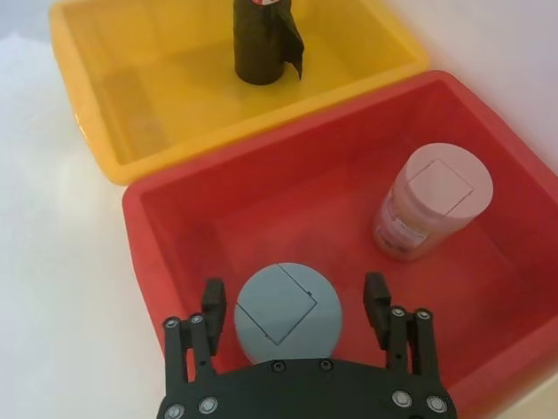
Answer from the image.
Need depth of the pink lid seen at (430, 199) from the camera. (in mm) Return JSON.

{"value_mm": 185}

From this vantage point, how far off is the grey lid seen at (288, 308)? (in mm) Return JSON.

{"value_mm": 164}

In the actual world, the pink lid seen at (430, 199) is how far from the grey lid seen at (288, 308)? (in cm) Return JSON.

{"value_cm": 9.5}

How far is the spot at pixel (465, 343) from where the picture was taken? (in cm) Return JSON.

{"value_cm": 22.1}

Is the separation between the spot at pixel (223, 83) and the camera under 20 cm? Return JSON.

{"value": false}

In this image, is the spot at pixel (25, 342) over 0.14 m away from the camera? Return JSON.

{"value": true}

